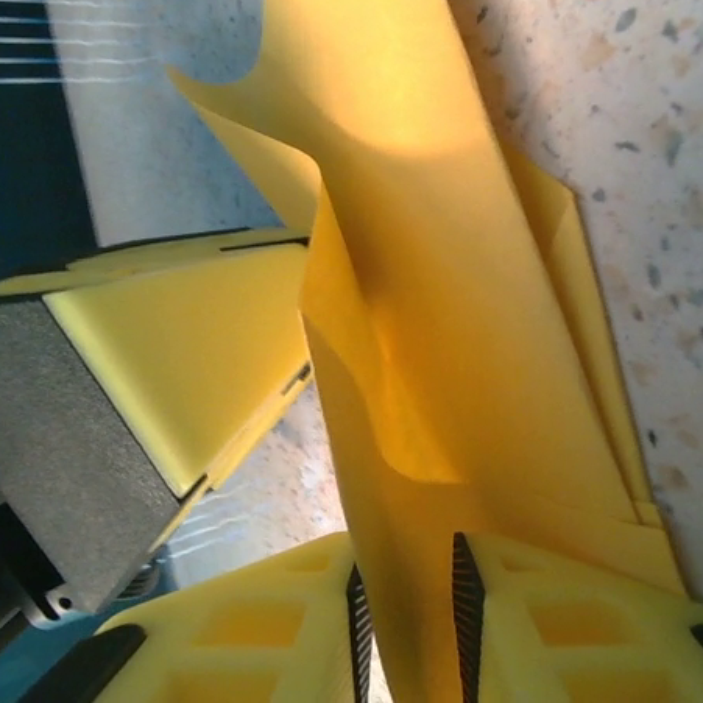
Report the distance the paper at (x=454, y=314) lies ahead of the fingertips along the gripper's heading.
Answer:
Around 1.4cm
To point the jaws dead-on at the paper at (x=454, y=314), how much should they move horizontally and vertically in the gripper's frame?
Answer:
0.6cm to the right and 3.5cm up
